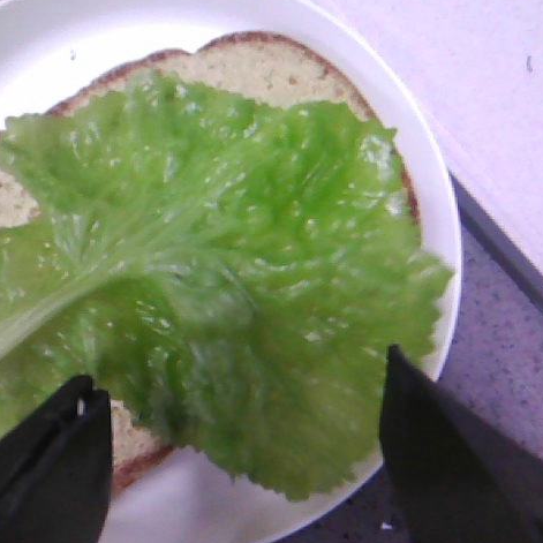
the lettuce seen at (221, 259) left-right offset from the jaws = left: 0.6 cm
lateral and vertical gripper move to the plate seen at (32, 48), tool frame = left: 7.1 cm / up: 6.9 cm
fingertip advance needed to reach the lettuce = 4.5 cm
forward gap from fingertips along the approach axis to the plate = 10.7 cm
